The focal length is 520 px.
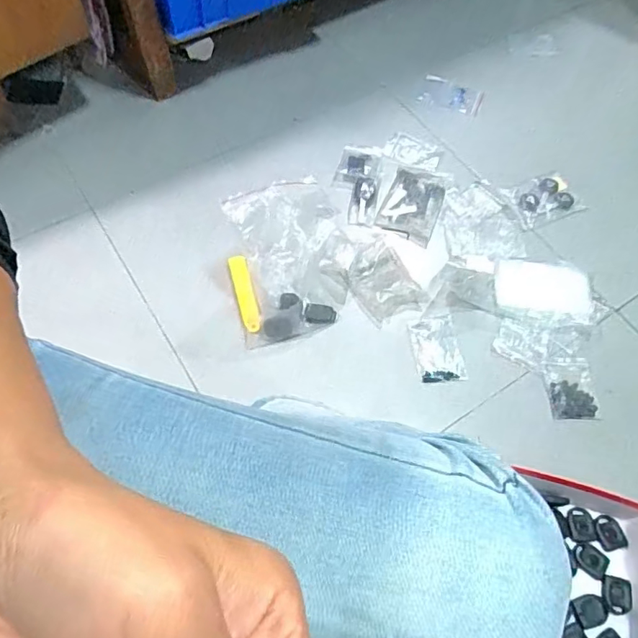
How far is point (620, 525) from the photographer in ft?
2.058

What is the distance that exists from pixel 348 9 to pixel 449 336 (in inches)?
29.36

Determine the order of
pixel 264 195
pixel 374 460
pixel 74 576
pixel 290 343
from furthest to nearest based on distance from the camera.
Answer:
pixel 290 343, pixel 264 195, pixel 374 460, pixel 74 576

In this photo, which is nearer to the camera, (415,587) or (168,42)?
(415,587)

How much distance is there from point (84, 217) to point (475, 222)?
630mm

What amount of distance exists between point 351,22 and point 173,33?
1.409ft

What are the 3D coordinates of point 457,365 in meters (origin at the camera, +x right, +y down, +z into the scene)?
(0.194, 0.065, 0.726)

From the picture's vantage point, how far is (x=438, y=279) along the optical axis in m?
0.749

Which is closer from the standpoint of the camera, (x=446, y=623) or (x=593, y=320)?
(x=446, y=623)

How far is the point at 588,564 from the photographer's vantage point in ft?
1.995

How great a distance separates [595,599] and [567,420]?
213 mm

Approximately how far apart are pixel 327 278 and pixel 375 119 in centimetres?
46.1

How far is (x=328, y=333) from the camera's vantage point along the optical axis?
0.748 m

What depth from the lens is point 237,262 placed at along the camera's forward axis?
76.2cm

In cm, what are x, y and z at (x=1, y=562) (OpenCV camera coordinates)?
(-7.1, 5.4, 11.6)

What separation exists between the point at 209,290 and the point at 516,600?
2.082 feet

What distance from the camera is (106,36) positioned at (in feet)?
2.966

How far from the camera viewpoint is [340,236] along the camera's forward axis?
31.63 inches

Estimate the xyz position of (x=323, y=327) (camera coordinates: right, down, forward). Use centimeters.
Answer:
(0.7, 1.2, 75.0)

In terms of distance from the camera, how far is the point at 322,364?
2.383 ft

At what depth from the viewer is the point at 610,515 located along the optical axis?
631mm

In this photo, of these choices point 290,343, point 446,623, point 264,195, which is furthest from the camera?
point 290,343
